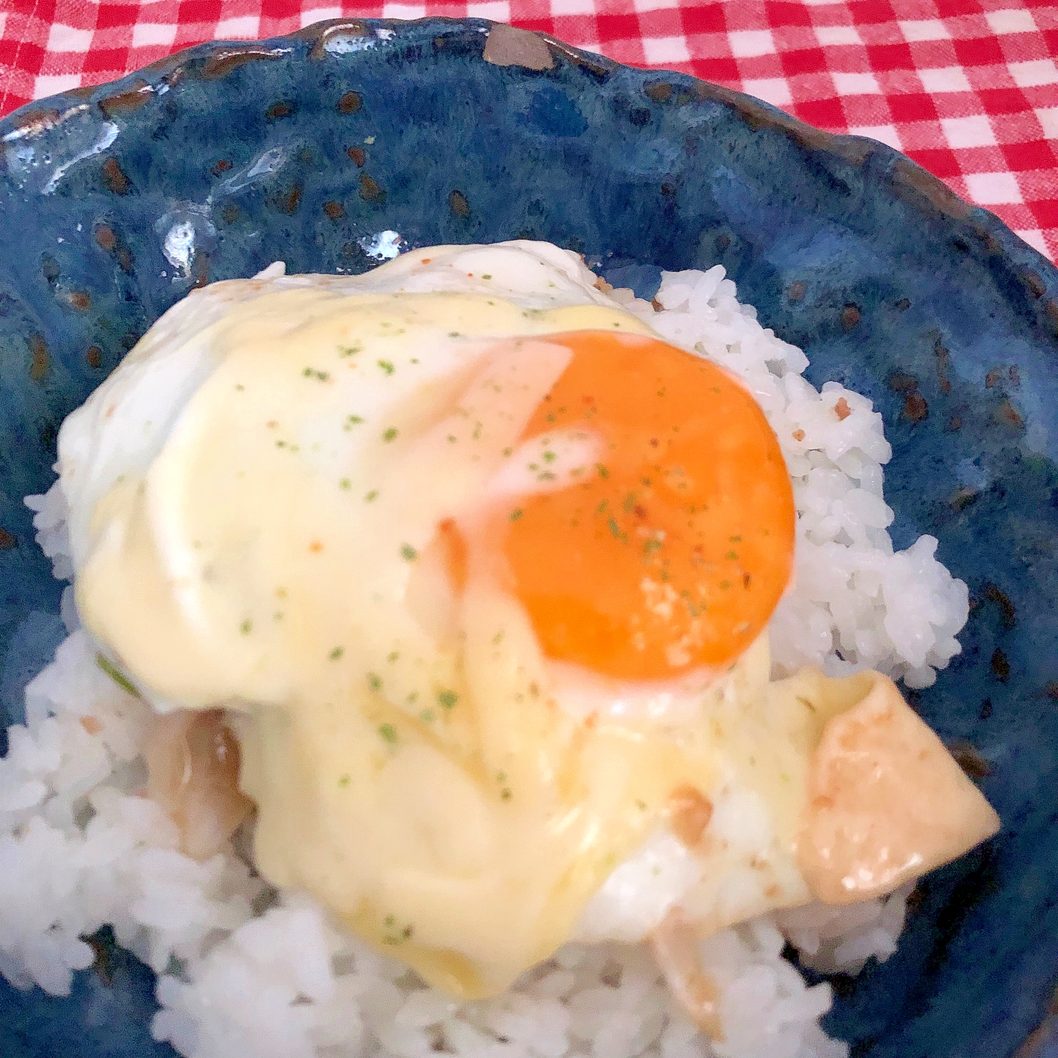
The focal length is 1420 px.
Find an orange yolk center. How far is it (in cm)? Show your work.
Position in the image: (650, 515)
Edges: (638, 677), (663, 344)
Size in pixels = sqrt((663 - 638)**2 + (677 - 344)**2) = 334 px
Physical size ~ 3.9 cm
Distance = focal length * physical size / size in pixels = 1420 * 3.9 / 334 = 16.6 cm
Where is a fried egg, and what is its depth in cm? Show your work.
Position in the image: (484, 610)
Edges: (122, 363), (884, 890)
Size in pixels = sqrt((884 - 122)**2 + (890 - 363)**2) = 926 px
Physical size ~ 10.7 cm
Distance = focal length * physical size / size in pixels = 1420 * 10.7 / 926 = 16.4 cm
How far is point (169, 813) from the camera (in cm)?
18.2
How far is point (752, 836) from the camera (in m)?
0.167
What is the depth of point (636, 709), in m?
0.161
